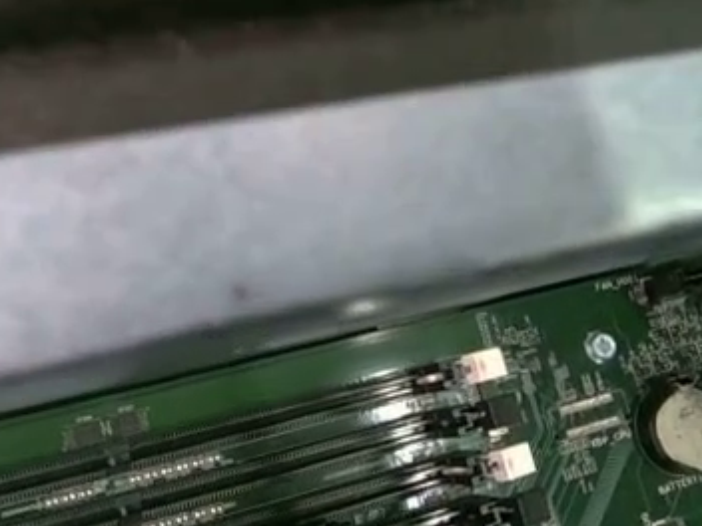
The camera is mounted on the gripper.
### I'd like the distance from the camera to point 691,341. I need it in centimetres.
Its depth is about 21.0 cm.

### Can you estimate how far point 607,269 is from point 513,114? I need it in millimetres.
~185 mm

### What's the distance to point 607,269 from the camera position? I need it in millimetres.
About 204 mm.

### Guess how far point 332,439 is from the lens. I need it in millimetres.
Point 332,439 sits about 173 mm away.

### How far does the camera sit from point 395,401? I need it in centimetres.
The camera is 17.9 cm from point 395,401.

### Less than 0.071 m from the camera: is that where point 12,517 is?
no

